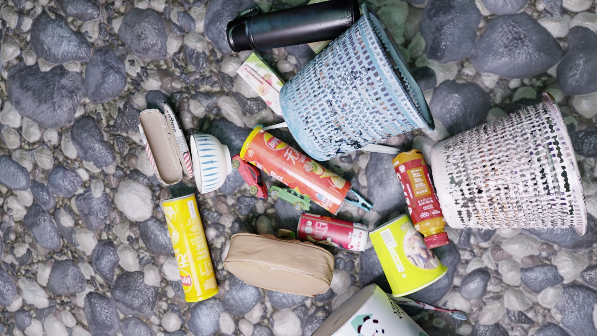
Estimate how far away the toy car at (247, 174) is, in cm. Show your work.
Opposite edges: (236, 154), (267, 198)
True size parallel to the image plane ≈ 10.6 cm
Size in the image = sqrt((267 - 236)^2 + (198 - 154)^2) = 54 px
Focal length ≈ 430 px
Distance = focal length * true size / size in the image = 430 * 10.6 / 54 = 84.4 cm
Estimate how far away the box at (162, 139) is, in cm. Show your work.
Opposite edges: (152, 108), (179, 182)
True size parallel to the image plane ≈ 15.9 cm
Size in the image = sqrt((179 - 152)^2 + (182 - 108)^2) = 79 px
Distance = focal length * true size / size in the image = 430 * 15.9 / 79 = 86.5 cm
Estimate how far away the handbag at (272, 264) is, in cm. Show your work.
Opposite edges: (226, 254), (332, 274)
True size parallel to the image plane ≈ 20.8 cm
Size in the image = sqrt((332 - 226)^2 + (274 - 254)^2) = 108 px
Distance = focal length * true size / size in the image = 430 * 20.8 / 108 = 82.8 cm
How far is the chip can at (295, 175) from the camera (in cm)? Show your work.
Opposite edges: (246, 138), (345, 198)
True size parallel to the image plane ≈ 22.1 cm
Size in the image = sqrt((345 - 246)^2 + (198 - 138)^2) = 116 px
Distance = focal length * true size / size in the image = 430 * 22.1 / 116 = 81.9 cm
